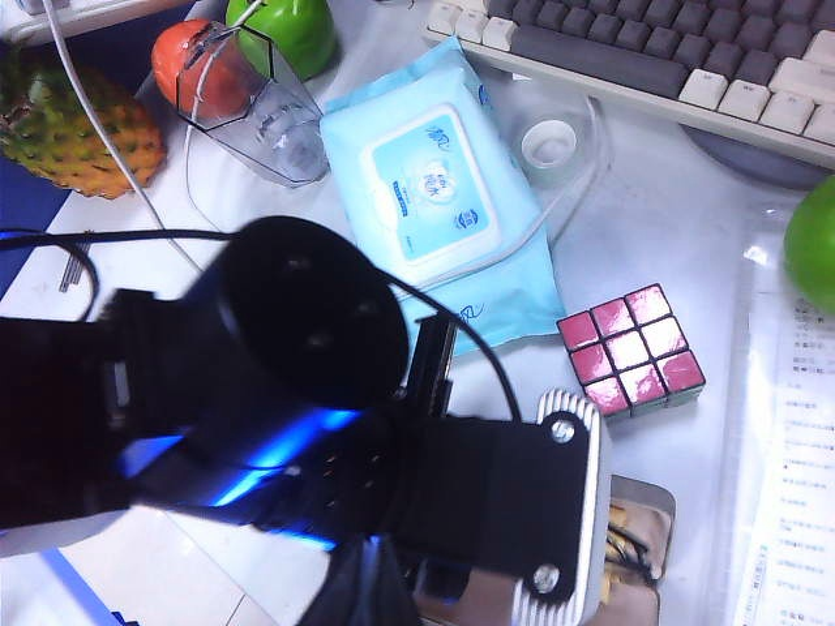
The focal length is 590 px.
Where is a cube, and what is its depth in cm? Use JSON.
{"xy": [629, 350], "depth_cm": 31.0}
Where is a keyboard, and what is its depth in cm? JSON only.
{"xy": [679, 59], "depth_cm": 36.1}
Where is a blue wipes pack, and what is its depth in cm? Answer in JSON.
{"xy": [437, 183], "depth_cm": 39.2}
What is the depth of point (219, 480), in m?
0.175
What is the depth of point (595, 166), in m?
0.402
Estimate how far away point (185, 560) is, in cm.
43.4
